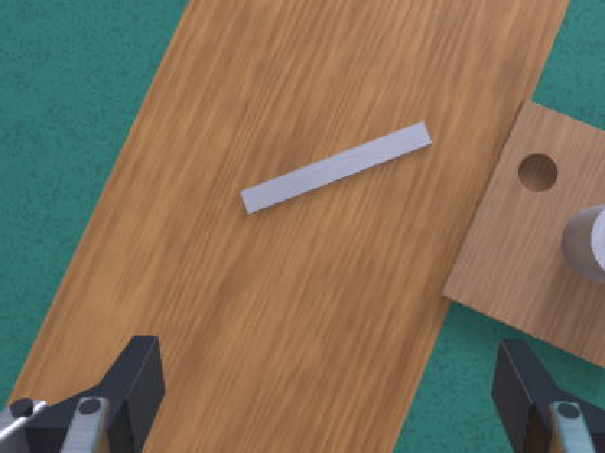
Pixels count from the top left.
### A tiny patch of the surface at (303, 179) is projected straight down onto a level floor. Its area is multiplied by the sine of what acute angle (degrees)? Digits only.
90

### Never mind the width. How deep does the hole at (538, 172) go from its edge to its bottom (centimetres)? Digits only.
0.9

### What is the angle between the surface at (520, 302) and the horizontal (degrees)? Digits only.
0

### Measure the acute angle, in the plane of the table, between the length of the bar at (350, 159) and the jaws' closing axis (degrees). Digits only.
21

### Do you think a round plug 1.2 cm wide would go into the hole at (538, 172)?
Yes

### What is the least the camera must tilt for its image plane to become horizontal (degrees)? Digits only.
7

